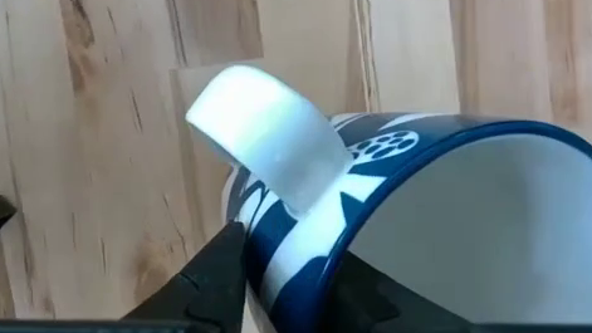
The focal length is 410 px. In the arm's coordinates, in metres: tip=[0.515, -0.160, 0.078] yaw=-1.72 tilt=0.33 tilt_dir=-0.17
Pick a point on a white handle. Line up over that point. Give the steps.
White handle: at (264, 130)
Where the gripper would land: (274, 241)
Offset right in the image ~ -0.004 m
Offset up in the image ~ 0.028 m
Image right, in the arm's axes = (cos(yaw), sin(yaw)) = (cos(-1.72), sin(-1.72)) = (-0.149, -0.989)
Image up, in the arm's axes = (-sin(yaw), cos(yaw)) = (0.989, -0.149)
Move = offset right * image right + offset up * image up = -0.004 * (-0.149, -0.989) + 0.028 * (0.989, -0.149) = (0.028, 0.000) m
New position = tip + move = (0.515, -0.160) + (0.028, 0.000) = (0.543, -0.160) m
Distance to move = sqrt(0.028**2 + 0.000**2) = 0.028 m
Lined up already (within 0.02 m)? 0.028 >= 0.02, so no
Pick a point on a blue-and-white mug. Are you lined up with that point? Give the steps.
Blue-and-white mug: at (460, 230)
Where the gripper would land: (274, 241)
Offset right in the image ~ 0.058 m
Offset up in the image ~ 0.001 m
Image right, in the arm's axes = (cos(yaw), sin(yaw)) = (cos(-1.72), sin(-1.72)) = (-0.149, -0.989)
Image up, in the arm's axes = (-sin(yaw), cos(yaw)) = (0.989, -0.149)
Move = offset right * image right + offset up * image up = 0.058 * (-0.149, -0.989) + 0.001 * (0.989, -0.149) = (-0.008, -0.058) m
New position = tip + move = (0.515, -0.160) + (-0.008, -0.058) = (0.507, -0.218) m
Distance to move = sqrt((-0.008)**2 + (-0.058)**2) = 0.059 m
Lined up (within 0.02 m)? 0.059 >= 0.02, so no
